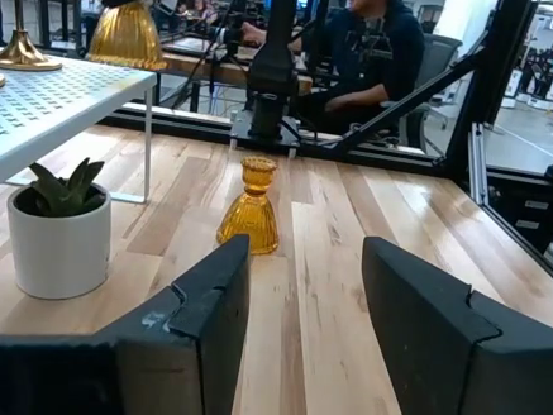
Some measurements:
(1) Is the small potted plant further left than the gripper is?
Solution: Yep.
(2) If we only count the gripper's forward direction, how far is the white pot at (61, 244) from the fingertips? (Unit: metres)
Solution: About 0.185 metres.
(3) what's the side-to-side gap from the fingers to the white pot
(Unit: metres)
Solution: Left by 0.176 metres.
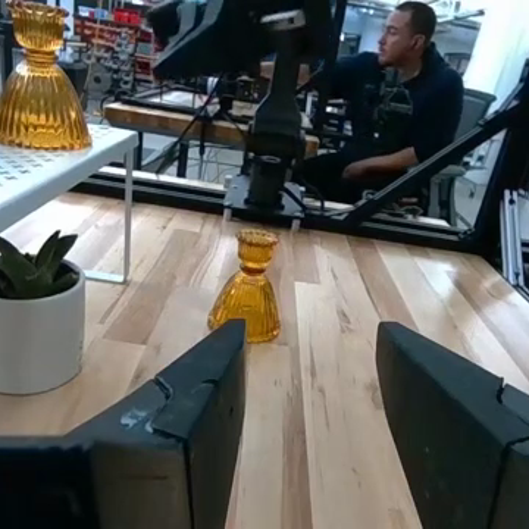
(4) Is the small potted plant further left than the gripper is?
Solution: Yep.
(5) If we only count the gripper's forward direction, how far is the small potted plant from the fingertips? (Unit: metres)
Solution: About 0.203 metres.
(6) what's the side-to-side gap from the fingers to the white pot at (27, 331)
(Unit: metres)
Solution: Left by 0.176 metres.
